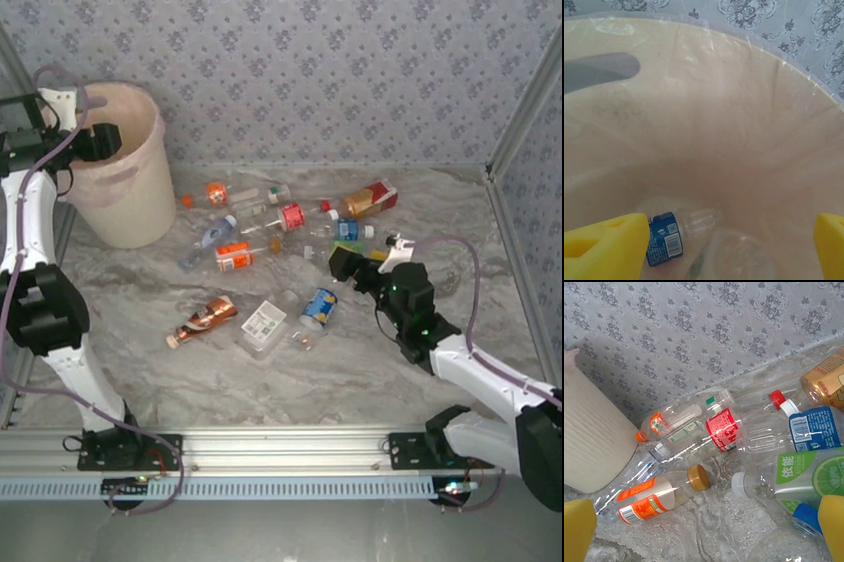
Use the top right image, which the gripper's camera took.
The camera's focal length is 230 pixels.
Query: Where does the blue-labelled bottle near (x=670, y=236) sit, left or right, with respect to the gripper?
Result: Left
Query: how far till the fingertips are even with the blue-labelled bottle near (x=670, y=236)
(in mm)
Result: Roughly 151 millimeters
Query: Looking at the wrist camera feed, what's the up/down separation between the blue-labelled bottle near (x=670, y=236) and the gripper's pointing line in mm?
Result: 177 millimeters down
